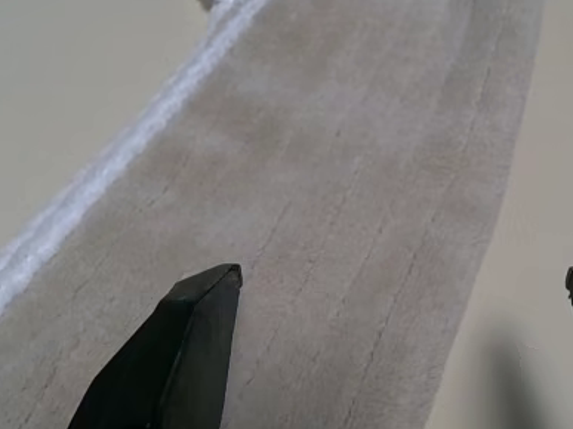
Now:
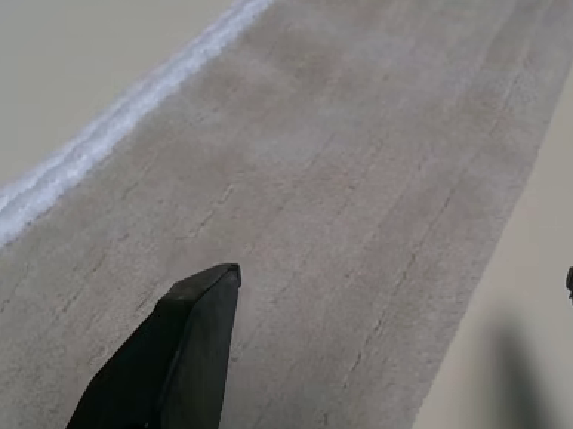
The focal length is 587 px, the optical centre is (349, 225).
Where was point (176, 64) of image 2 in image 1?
[122, 142]
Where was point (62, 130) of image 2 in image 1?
[8, 230]
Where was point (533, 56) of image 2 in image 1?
[489, 92]
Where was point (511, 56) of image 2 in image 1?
[466, 95]
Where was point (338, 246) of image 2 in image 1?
[301, 329]
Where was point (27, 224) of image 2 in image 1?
out of view
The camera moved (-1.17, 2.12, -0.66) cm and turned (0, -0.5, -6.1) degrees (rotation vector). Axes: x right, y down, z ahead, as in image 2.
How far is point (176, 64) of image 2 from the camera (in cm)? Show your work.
In image 1: (122, 142)
Lens distortion: small
With the camera's turn undone = (122, 142) rotated by (0, 0.5, 6.1) degrees = (138, 119)
Disparity in y = 119 - 64 = 55 px
Pixels from centre = 119 - 225 = -106 px
Depth = (focal length * move down - pixels from centre * move ahead) / disparity = (587 * 2.12 - (-106) * (-0.66)) / 55 = (1244.44 - 69.96) / 55 = 1174.48 / 55 = 21.4 cm
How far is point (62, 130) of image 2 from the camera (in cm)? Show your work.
In image 1: (8, 230)
Lens distortion: small
With the camera's turn undone = (8, 230) rotated by (0, 0.5, 6.1) degrees = (16, 194)
Disparity in y = 194 - 130 = 64 px
Pixels from centre = 194 - 225 = -31 px
Depth = (focal length * move down - pixels from centre * move ahead) / disparity = (587 * 2.12 - (-31) * (-0.66)) / 64 = (1244.44 - 20.46) / 64 = 1223.98 / 64 = 19.1 cm
